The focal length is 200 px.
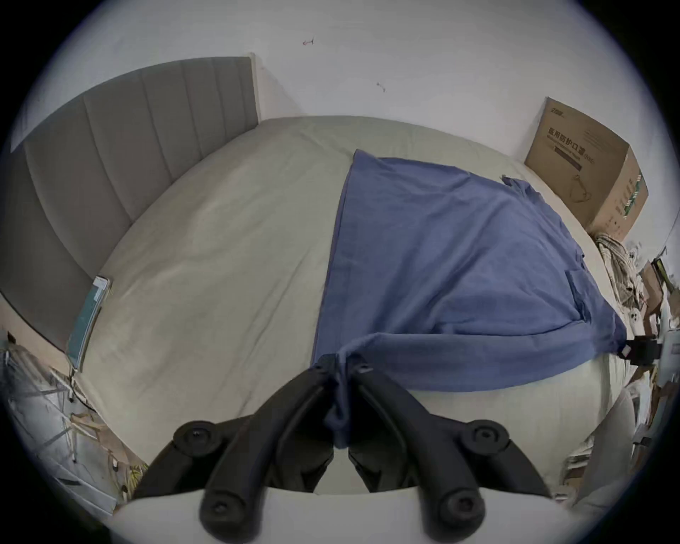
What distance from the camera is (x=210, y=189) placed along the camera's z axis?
0.320 metres

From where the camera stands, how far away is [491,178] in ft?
1.384

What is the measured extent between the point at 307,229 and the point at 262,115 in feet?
3.162

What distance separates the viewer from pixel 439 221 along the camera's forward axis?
25.4 cm

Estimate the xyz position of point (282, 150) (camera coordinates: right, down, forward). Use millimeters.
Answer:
(-144, -305, 429)

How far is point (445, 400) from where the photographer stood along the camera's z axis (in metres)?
0.127

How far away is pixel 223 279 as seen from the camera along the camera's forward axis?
0.195 meters

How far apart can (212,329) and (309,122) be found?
835 millimetres

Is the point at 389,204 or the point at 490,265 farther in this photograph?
the point at 389,204

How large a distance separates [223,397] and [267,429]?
0.388 ft

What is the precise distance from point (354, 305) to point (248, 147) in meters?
0.576

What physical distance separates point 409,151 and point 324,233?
1.352ft

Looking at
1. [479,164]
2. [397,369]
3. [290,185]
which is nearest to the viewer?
[397,369]

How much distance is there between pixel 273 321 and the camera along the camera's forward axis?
0.170 meters

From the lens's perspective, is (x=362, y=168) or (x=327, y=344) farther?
(x=362, y=168)

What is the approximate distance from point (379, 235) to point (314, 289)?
0.101 m

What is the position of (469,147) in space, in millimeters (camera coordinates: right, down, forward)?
(528, -513, 609)

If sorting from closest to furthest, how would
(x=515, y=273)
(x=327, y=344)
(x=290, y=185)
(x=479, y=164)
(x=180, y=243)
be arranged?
(x=327, y=344)
(x=515, y=273)
(x=180, y=243)
(x=290, y=185)
(x=479, y=164)

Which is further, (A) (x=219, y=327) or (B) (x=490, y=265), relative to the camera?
(B) (x=490, y=265)

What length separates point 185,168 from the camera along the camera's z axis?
0.407 m

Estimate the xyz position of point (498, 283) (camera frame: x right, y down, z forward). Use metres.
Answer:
(0.182, 0.012, 0.186)

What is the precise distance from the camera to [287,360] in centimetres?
15.0

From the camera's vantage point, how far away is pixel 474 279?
0.189 metres
